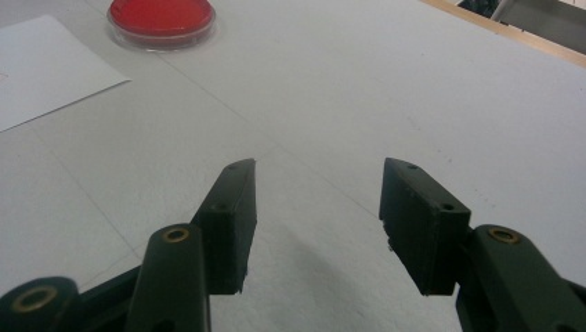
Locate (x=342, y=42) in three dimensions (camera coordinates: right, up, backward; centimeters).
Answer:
(4.4, 11.0, -26.4)

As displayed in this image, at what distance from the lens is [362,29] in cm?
28.5

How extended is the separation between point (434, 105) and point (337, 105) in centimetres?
7.5

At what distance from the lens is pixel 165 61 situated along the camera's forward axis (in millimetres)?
213

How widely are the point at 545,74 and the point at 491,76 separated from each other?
0.209 feet

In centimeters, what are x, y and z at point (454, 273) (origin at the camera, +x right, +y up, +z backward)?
(4.0, -2.6, -7.3)

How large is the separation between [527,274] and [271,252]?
9.6cm

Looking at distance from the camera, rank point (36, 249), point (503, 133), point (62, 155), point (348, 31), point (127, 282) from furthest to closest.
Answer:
point (348, 31)
point (503, 133)
point (62, 155)
point (36, 249)
point (127, 282)

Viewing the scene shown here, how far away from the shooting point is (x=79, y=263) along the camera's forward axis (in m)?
0.120

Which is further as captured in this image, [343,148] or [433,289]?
[343,148]

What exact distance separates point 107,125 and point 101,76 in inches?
1.87

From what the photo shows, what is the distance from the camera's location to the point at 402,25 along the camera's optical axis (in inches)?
11.93

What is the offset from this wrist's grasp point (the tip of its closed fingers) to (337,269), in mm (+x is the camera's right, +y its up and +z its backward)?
(11, -37, -19)

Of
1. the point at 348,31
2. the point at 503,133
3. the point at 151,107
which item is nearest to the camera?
the point at 151,107

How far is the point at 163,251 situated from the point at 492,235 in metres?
0.071

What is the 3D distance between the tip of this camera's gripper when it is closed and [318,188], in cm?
4.7

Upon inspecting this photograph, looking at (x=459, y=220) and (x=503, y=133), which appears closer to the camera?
(x=459, y=220)

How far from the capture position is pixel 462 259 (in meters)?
0.070

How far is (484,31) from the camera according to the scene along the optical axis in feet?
1.060

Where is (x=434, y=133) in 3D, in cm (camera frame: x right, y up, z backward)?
(9.6, 2.2, -20.0)

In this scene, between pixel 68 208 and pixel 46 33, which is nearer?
pixel 68 208

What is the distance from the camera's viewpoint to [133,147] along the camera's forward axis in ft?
0.526

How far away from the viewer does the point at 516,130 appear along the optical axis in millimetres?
214

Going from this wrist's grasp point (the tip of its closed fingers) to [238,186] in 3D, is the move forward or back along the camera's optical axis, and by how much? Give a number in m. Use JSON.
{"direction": "back", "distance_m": 0.028}

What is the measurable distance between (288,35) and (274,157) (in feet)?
0.460

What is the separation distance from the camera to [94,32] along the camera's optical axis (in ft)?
0.738

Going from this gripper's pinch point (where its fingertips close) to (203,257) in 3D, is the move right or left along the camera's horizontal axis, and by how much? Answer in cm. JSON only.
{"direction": "left", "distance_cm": 2.8}
